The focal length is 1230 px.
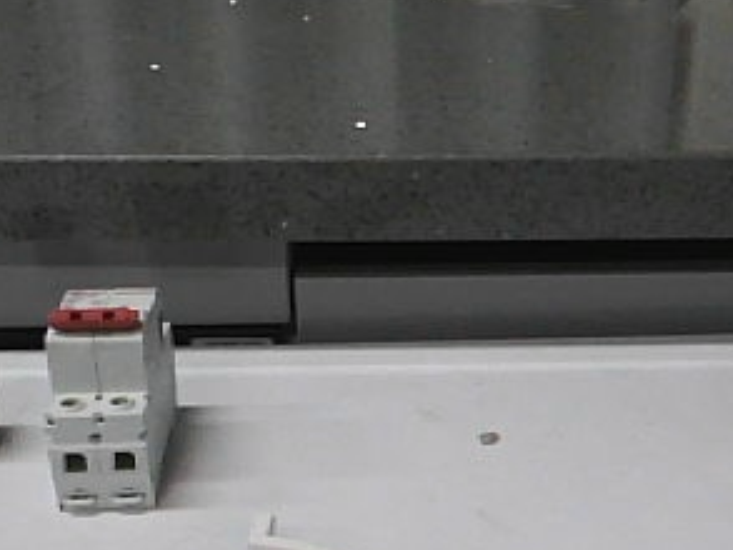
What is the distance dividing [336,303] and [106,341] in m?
0.150

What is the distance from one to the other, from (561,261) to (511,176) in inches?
2.32

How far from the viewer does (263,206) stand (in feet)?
1.753

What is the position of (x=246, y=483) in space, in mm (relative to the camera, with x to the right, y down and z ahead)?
(-46, 80, 472)

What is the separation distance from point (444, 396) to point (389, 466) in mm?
61

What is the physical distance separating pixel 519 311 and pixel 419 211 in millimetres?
76

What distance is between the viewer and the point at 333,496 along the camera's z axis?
46.2 centimetres

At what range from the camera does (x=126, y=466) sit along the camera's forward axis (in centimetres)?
44.4

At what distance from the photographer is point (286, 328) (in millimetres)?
576

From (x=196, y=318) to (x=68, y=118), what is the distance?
0.356 feet

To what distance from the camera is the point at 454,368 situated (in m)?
0.553

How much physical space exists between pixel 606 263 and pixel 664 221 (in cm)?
3.9

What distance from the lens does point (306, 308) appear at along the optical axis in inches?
22.42

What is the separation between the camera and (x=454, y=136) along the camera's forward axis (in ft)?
1.824

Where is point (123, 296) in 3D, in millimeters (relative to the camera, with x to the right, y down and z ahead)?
(-91, 8, 468)

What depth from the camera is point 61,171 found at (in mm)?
528

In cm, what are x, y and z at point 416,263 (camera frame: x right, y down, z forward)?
(2.3, -0.5, 56.7)

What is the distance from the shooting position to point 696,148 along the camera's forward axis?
0.535 meters
